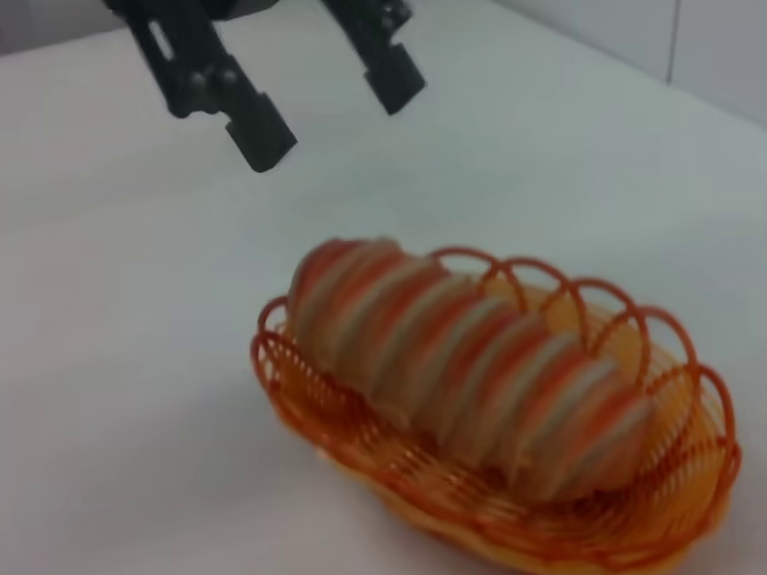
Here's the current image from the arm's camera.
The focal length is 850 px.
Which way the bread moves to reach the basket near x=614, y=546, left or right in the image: right.
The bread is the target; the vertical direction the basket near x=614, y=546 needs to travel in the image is up.
